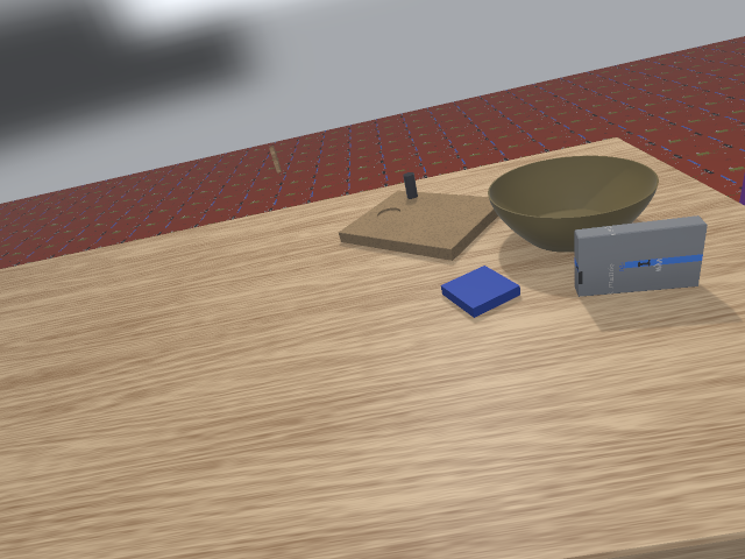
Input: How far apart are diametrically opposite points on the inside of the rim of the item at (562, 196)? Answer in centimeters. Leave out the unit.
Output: 15.0
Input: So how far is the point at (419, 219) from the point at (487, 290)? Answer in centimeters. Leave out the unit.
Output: 17.3
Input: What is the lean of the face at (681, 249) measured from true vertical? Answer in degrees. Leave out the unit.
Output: 0
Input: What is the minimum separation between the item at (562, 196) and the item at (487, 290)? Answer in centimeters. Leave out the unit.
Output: 4.6
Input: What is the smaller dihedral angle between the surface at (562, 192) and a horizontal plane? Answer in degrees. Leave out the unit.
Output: 51
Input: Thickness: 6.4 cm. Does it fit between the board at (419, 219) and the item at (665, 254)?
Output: yes
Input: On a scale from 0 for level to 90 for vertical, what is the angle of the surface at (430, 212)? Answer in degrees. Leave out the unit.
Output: 0
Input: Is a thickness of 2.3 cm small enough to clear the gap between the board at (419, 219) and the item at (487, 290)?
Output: yes
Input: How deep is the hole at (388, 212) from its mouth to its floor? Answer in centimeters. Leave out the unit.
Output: 0.3
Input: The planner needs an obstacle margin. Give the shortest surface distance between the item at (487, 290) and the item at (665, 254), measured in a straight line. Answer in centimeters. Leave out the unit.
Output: 4.5
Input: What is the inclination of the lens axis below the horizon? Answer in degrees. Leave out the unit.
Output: 30
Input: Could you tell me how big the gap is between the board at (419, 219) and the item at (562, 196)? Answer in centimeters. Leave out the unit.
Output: 2.7
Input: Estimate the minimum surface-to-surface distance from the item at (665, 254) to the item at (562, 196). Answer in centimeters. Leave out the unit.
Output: 2.5
